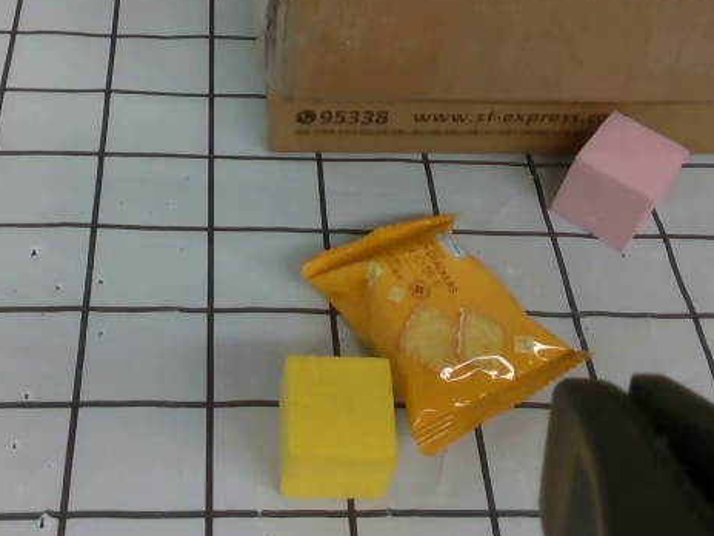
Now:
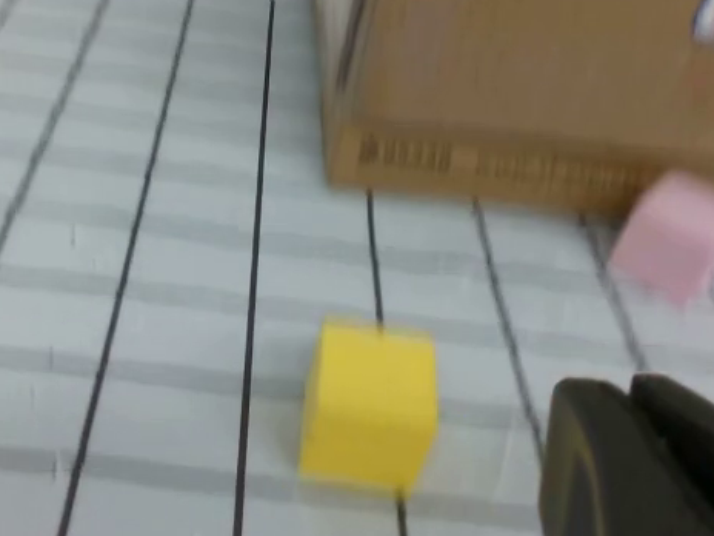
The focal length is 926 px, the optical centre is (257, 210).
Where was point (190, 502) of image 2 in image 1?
[166, 532]
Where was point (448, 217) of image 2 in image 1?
[396, 173]
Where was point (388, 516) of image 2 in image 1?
[341, 519]
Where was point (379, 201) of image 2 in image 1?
[328, 162]
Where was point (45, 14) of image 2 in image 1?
out of view
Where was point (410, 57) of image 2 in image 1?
[339, 45]
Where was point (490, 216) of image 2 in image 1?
[437, 165]
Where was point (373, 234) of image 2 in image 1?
[323, 205]
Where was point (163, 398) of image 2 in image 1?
[134, 425]
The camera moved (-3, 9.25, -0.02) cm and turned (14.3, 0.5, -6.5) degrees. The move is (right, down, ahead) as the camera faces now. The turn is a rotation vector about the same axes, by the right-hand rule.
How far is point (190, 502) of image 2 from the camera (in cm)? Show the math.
In image 1: (166, 532)
Lens distortion: small
With the camera's turn undone = (166, 532) rotated by (-14.3, -0.5, 6.5) degrees = (90, 807)
Parallax in y = 807 - 502 = 305 px
Pixels from centre = 807 - 210 = 597 px
Depth = (focal length · move down - pixels from centre · move ahead) / parallax = (926 · 9.25 - 597 · (-0.02)) / 305 = (8565.5 - (-11.94)) / 305 = 8577.44 / 305 = 28.1 cm
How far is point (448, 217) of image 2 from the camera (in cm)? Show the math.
In image 1: (396, 173)
Lens distortion: small
With the camera's turn undone = (396, 173) rotated by (-14.3, -0.5, 6.5) degrees = (381, 423)
Parallax in y = 423 - 217 = 206 px
Pixels from centre = 423 - 210 = 213 px
Depth = (focal length · move down - pixels from centre · move ahead) / parallax = (926 · 9.25 - 213 · (-0.02)) / 206 = (8565.5 - (-4.26)) / 206 = 8569.76 / 206 = 41.6 cm
